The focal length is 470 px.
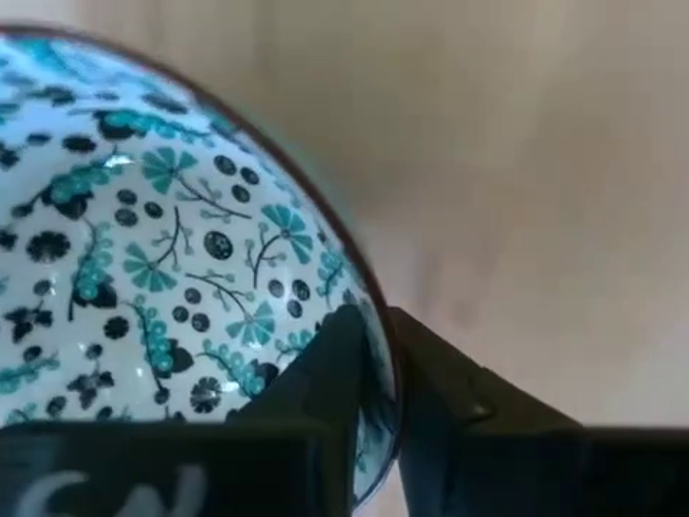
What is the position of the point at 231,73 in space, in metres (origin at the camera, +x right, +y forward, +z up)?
(-0.032, 0.127, 0.052)

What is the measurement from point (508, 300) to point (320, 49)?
88mm

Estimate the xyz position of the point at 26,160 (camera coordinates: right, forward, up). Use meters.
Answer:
(-0.081, 0.114, 0.025)

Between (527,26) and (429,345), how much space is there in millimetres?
81

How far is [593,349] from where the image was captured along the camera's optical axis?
0.451 feet

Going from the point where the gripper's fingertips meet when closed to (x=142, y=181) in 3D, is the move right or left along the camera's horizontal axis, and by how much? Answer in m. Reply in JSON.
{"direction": "left", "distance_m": 0.064}

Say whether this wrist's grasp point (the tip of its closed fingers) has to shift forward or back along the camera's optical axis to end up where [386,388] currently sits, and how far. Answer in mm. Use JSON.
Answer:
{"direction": "back", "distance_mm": 25}

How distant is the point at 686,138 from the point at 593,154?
20mm

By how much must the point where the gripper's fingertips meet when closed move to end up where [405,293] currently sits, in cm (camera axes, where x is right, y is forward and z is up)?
(1.1, 3.3, 0.6)

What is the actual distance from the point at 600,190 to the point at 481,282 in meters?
0.039

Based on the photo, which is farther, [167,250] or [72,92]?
[167,250]

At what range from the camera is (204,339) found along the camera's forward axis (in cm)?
14.2

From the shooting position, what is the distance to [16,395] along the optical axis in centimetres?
12.6

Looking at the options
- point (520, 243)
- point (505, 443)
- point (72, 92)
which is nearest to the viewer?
point (505, 443)

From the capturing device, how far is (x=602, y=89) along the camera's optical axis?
0.364 ft

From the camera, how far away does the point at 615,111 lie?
0.368 feet

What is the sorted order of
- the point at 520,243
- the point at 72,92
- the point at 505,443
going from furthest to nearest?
the point at 520,243 > the point at 72,92 > the point at 505,443

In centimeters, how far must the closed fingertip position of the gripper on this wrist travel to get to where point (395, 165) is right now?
4.6

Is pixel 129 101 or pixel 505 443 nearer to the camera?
pixel 505 443

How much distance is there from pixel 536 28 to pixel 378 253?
0.070m

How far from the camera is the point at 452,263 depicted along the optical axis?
5.32 inches

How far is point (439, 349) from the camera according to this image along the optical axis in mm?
81

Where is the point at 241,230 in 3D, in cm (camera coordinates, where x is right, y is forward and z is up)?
(-2.9, 13.2, 0.8)

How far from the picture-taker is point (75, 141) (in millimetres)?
115

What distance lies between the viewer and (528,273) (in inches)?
5.19

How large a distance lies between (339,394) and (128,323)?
10.0 cm
